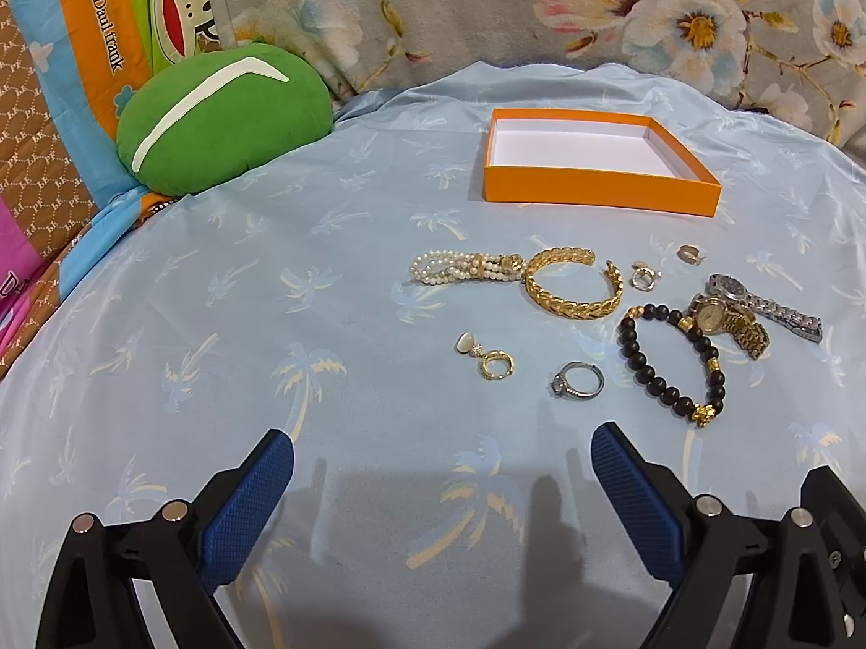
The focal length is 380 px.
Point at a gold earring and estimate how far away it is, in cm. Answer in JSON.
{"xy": [488, 358], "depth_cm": 17.9}
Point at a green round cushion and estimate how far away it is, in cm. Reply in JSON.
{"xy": [222, 119], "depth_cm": 42.3}
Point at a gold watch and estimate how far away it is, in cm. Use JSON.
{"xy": [730, 320], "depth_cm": 16.6}
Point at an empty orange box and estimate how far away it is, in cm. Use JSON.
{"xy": [597, 188], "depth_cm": 27.1}
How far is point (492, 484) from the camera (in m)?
0.134
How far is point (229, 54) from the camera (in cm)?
45.2
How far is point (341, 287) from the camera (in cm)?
23.5
